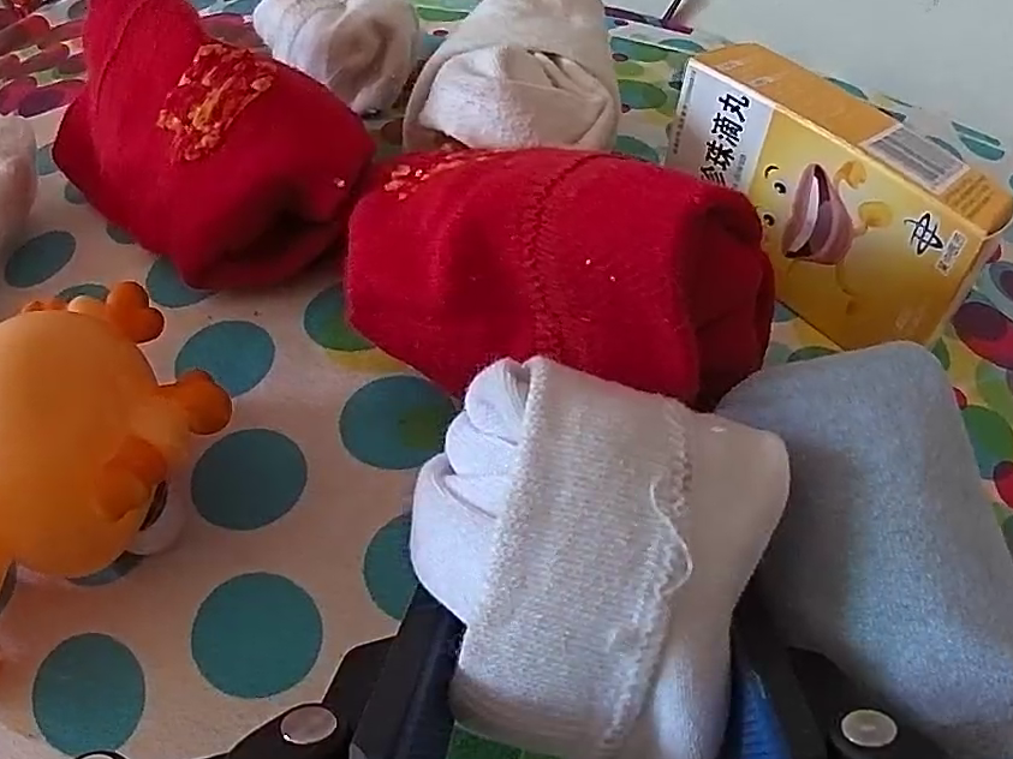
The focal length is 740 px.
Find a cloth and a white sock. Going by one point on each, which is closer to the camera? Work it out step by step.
Cloth: pixel (593, 525), depth ~ 9.0 cm
White sock: pixel (525, 75), depth ~ 16.0 cm
Comparison: 9.0 < 16.0
Answer: cloth
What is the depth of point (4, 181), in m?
0.146
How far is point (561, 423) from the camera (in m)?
0.094
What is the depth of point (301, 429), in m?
0.145
